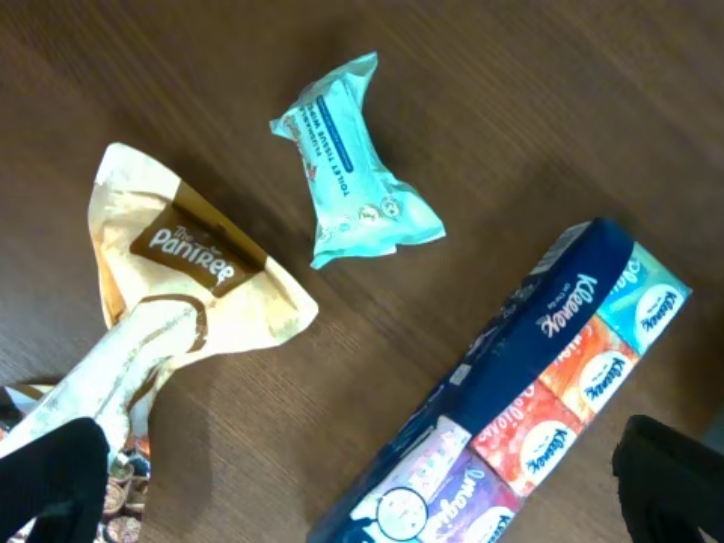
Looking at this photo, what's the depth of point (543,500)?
0.323 meters

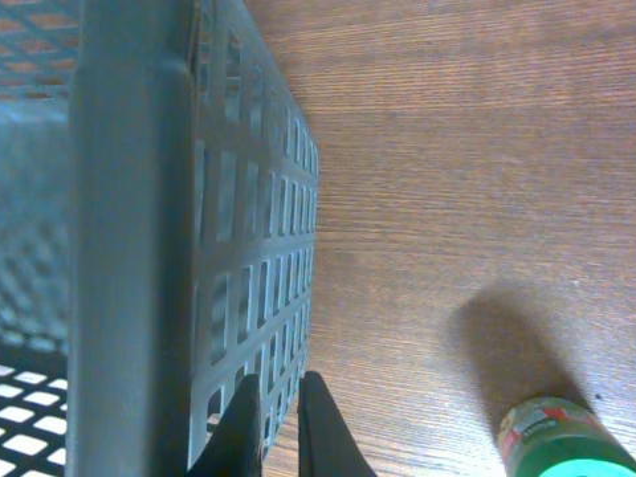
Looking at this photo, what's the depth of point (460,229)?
0.311 meters

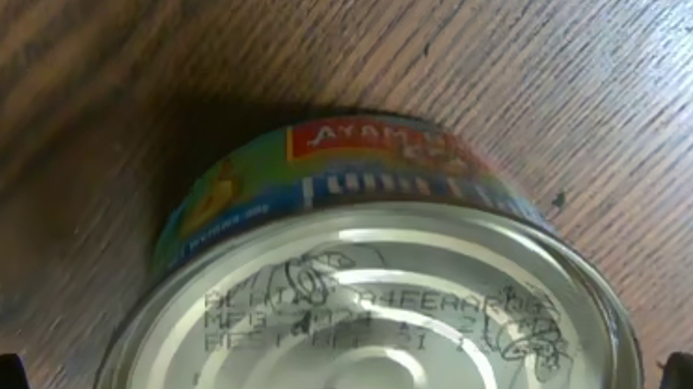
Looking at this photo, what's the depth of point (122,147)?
0.097 meters

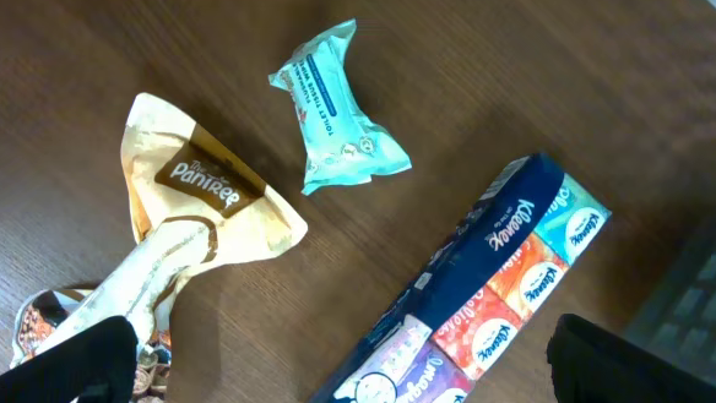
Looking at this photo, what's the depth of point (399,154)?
0.285 meters

